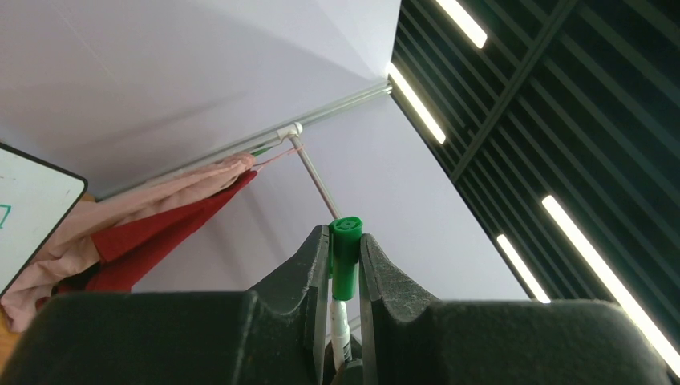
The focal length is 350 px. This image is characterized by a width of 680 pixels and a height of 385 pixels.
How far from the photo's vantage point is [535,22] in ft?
6.75

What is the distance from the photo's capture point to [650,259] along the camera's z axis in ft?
6.29

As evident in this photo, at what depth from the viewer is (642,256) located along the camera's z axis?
1.95 m

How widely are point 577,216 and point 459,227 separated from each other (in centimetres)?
171.7

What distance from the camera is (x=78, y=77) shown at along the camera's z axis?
656 mm

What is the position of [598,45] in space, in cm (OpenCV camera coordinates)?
(132.9, -79.3, 179.9)

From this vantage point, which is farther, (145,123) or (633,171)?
(633,171)

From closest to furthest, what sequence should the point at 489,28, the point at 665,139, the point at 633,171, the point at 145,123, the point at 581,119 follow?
1. the point at 145,123
2. the point at 665,139
3. the point at 633,171
4. the point at 581,119
5. the point at 489,28

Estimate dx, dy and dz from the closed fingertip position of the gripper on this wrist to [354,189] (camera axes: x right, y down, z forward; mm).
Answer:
(24, -37, 871)

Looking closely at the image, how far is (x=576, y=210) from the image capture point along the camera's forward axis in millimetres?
2228

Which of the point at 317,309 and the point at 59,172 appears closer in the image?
the point at 317,309

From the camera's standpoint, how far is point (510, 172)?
2.60 meters

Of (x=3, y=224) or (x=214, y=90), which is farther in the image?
(x=214, y=90)

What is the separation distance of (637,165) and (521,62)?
35.22 inches

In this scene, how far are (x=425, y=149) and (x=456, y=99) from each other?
1979 millimetres

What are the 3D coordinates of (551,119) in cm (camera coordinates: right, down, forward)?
(129.0, -47.9, 215.8)

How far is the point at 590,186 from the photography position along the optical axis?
2.08 metres

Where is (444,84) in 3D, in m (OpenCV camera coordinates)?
(0.831, -0.939, 2.909)

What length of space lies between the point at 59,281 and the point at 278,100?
658 mm

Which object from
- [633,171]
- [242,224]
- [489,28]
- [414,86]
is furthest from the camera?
[414,86]

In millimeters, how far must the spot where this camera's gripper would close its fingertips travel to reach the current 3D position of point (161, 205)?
536

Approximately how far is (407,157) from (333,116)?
276 mm

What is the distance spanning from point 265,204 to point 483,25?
7.248 ft

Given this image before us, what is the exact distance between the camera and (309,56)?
91.2 centimetres

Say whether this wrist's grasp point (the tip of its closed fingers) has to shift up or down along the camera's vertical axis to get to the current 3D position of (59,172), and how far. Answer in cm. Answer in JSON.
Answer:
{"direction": "up", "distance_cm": 4.8}

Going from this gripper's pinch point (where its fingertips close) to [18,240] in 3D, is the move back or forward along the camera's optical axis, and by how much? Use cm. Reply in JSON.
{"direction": "forward", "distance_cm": 26.7}

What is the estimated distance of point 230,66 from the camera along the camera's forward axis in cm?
81.6
